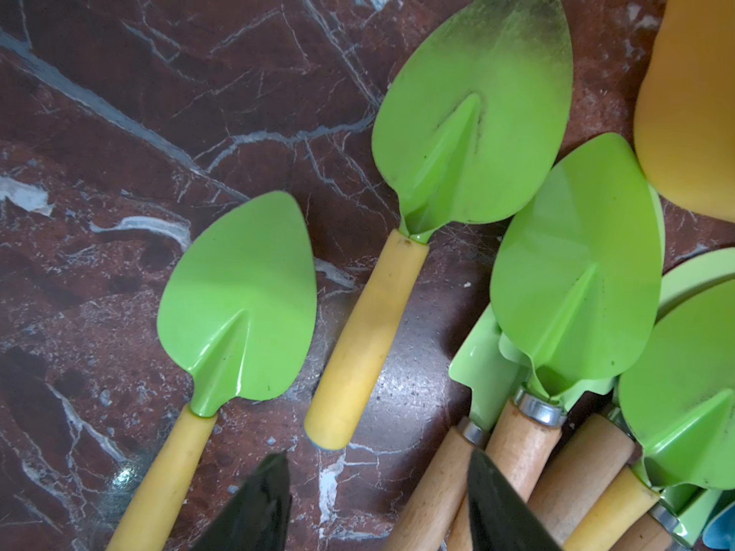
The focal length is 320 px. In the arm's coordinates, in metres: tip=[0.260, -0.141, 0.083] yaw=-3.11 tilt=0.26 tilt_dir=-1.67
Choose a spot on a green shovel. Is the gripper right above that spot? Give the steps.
Green shovel: pixel (238, 303)
Spot straight below the gripper: (372, 380)
Gap right in the picture ≈ -0.064 m
Gap up in the picture ≈ 0.029 m
Picture right, in the arm's axes = (cos(yaw), sin(yaw)) = (cos(-3.11), sin(-3.11)) = (-1.000, -0.032)
Picture up, in the arm's axes = (-sin(yaw), cos(yaw)) = (0.032, -1.000)
Move = gap right * picture right + gap up * picture up = -0.064 * (-1.000, -0.032) + 0.029 * (0.032, -1.000) = (0.065, -0.027) m
New position = tip + move = (0.260, -0.141) + (0.065, -0.027) = (0.325, -0.168) m
Length of the move = sqrt(0.065^2 + (-0.027)^2) = 0.070 m
Lined up (within 0.02 m)? 0.070 >= 0.02, so no
